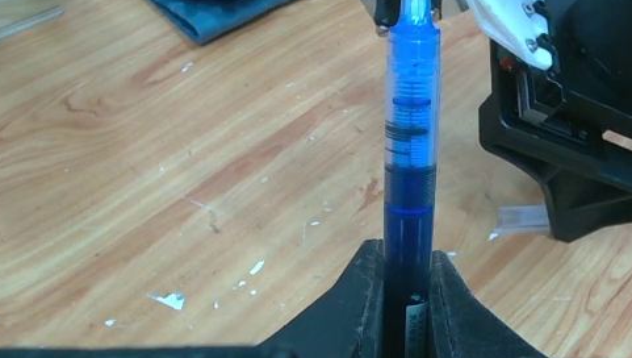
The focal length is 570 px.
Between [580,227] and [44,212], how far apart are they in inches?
10.81

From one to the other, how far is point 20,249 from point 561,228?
27.0 cm

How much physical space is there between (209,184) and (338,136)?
0.078 m

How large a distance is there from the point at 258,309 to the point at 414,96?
0.201 meters

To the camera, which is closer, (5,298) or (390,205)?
(390,205)

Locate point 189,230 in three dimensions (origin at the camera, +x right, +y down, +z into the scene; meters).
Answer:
(-0.063, 0.027, 0.306)

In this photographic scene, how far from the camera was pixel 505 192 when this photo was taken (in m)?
0.314

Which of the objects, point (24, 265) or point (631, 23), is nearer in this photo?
point (631, 23)

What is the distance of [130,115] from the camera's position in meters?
0.354

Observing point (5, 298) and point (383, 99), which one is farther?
point (383, 99)

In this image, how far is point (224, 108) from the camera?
0.356 m

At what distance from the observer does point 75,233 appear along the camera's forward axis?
1.006ft

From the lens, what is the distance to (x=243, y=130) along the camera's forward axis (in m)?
0.345

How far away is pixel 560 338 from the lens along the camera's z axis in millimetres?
262

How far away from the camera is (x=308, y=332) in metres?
0.087

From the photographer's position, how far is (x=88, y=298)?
0.938 feet

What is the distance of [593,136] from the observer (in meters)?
0.214

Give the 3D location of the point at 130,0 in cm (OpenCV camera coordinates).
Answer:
(-12.5, -12.2, 41.6)

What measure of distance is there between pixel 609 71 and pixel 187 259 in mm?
214

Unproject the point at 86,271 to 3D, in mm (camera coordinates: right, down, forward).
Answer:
(-109, 45, 294)

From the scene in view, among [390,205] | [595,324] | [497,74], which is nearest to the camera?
[390,205]

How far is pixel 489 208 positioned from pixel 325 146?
0.333 feet

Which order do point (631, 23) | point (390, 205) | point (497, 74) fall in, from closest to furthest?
point (390, 205) → point (631, 23) → point (497, 74)
